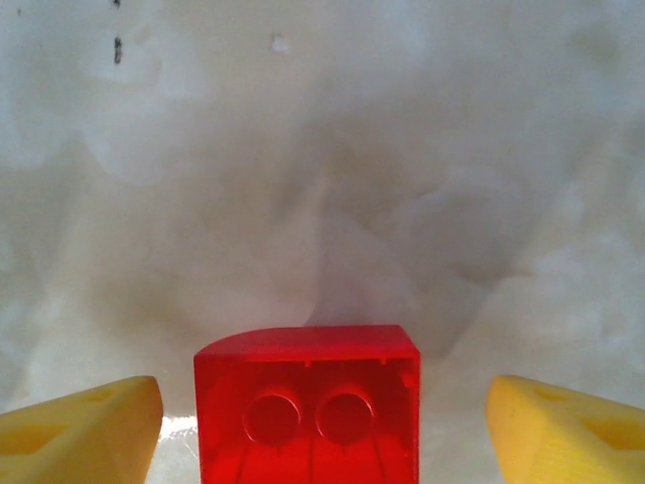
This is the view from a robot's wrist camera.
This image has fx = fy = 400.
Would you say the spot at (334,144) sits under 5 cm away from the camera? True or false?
false
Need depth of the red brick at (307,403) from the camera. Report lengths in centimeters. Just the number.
8.6
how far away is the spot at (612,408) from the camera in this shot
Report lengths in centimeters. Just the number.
7.3
